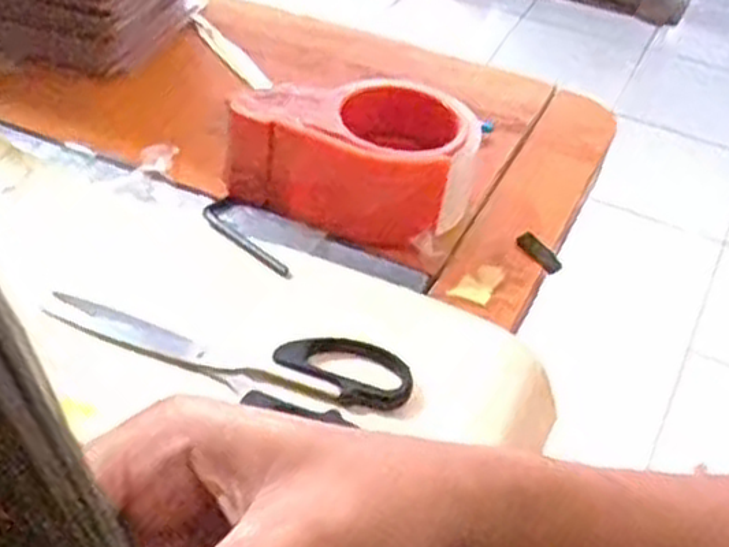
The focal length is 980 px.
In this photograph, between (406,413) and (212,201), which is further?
(212,201)

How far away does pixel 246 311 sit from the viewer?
0.526 meters

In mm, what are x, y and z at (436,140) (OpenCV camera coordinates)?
(41, -76, 559)

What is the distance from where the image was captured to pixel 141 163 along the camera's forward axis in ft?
1.990

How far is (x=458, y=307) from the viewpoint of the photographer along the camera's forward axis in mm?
534

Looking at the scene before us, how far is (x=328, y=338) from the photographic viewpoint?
50.5cm

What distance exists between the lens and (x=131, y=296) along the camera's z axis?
1.766ft

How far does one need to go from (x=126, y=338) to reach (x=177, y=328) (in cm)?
2.7

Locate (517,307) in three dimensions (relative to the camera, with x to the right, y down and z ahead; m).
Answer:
(0.085, 0.019, 0.548)

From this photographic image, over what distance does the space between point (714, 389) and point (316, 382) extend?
4.497 ft

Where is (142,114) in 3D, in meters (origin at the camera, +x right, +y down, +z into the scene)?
(-0.158, -0.114, 0.696)

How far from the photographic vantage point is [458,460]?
31.8cm

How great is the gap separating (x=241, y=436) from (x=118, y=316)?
0.261m

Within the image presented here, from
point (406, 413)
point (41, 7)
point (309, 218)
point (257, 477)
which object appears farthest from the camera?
point (41, 7)

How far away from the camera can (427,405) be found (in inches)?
19.13

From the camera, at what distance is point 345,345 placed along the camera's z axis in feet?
1.648

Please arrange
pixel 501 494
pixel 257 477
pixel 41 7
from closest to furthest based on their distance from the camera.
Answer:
pixel 257 477
pixel 501 494
pixel 41 7

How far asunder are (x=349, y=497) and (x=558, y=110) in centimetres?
45.6

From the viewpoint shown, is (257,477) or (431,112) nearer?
(257,477)

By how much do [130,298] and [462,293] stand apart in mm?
184

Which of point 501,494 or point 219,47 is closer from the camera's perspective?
point 501,494

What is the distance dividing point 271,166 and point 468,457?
28.1cm

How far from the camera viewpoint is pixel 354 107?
0.565m
